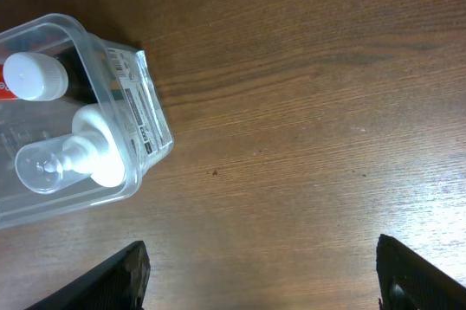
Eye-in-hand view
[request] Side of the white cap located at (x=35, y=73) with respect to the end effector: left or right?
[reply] left
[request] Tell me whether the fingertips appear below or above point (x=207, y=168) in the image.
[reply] The fingertips appear below point (x=207, y=168) in the image.
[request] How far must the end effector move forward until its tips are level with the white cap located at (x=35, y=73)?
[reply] Still 4.2 in.
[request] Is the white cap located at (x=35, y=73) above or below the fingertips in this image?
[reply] The white cap located at (x=35, y=73) appears above the fingertips in the image.
